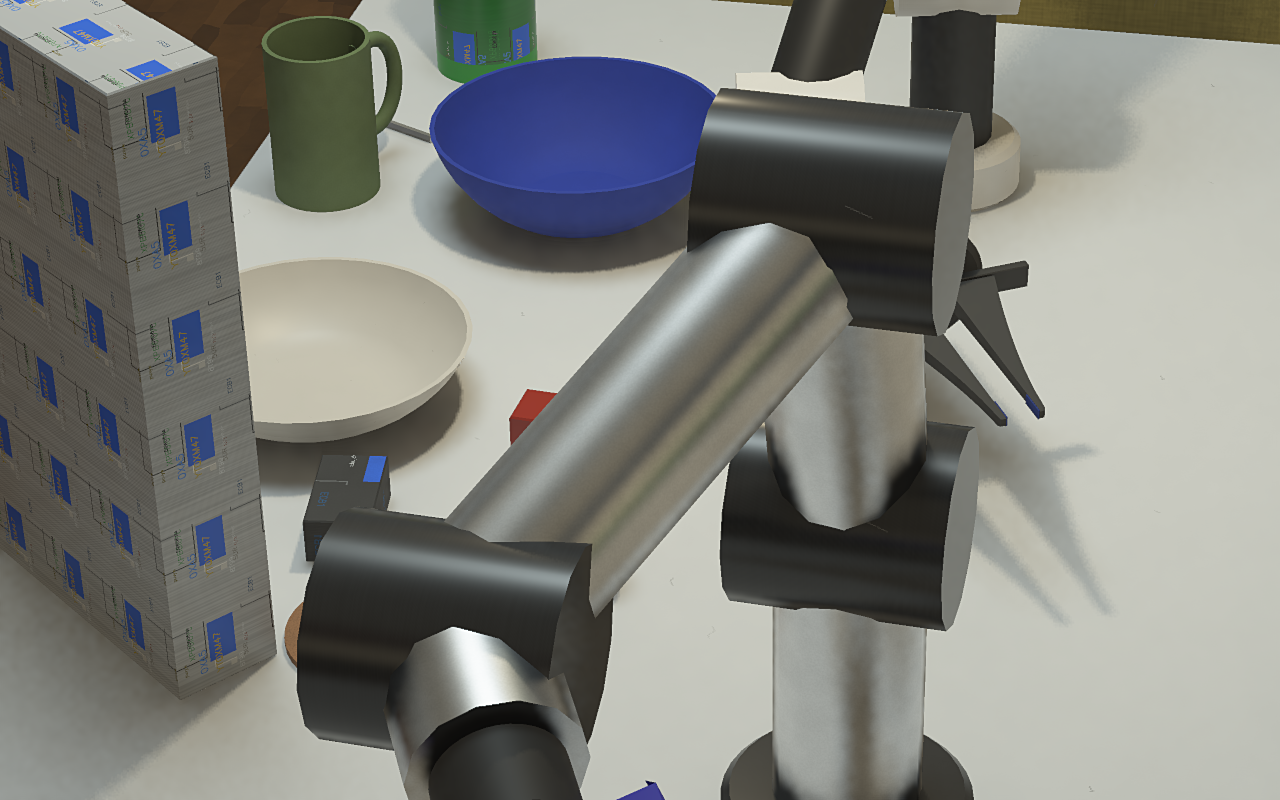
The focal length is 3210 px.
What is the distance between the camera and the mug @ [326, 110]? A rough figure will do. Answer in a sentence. The depth at the mug @ [326, 110] is 1.9 m.
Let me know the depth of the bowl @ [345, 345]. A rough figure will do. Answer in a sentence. The camera is separated from the bowl @ [345, 345] by 1.8 m.
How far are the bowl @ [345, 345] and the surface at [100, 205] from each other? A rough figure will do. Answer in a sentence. The actual distance between the bowl @ [345, 345] and the surface at [100, 205] is close to 0.4 m.
